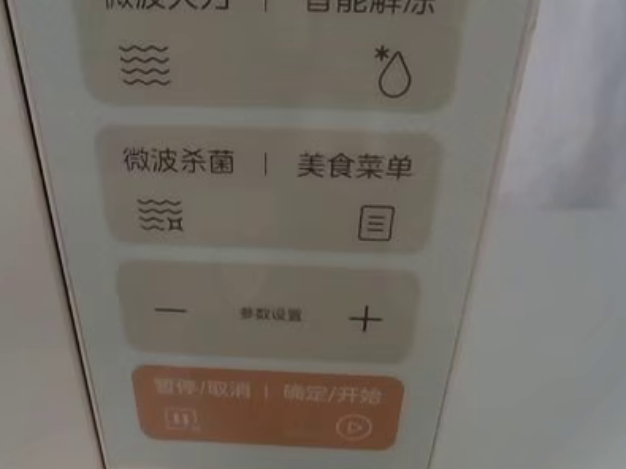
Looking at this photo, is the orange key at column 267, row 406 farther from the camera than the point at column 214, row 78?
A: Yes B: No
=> A
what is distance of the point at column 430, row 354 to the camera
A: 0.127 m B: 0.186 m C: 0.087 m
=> A
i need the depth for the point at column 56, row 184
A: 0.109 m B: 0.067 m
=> A
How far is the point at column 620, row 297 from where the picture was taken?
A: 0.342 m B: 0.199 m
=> A
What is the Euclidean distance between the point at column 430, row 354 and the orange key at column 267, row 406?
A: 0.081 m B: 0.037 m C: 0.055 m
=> B
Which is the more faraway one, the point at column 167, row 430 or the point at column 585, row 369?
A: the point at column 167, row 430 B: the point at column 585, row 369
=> B
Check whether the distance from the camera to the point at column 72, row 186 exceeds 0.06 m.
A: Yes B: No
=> A
